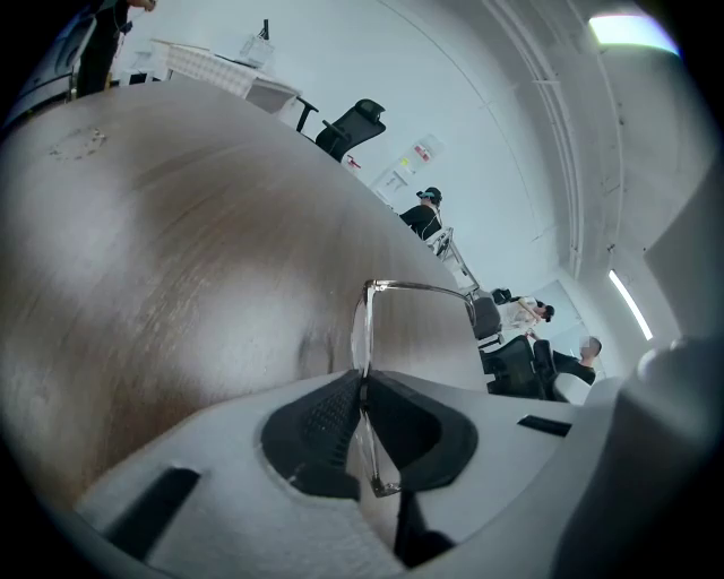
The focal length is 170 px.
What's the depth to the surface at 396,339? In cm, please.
around 23.3 cm

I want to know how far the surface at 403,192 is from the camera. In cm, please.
around 187.6 cm

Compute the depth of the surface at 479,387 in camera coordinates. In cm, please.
around 39.3 cm

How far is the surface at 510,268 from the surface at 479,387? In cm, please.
around 369.8 cm

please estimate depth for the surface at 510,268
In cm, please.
around 284.5 cm

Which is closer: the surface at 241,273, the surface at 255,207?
the surface at 241,273

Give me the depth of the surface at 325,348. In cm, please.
around 15.2 cm

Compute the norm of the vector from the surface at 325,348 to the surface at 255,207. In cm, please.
around 17.2 cm

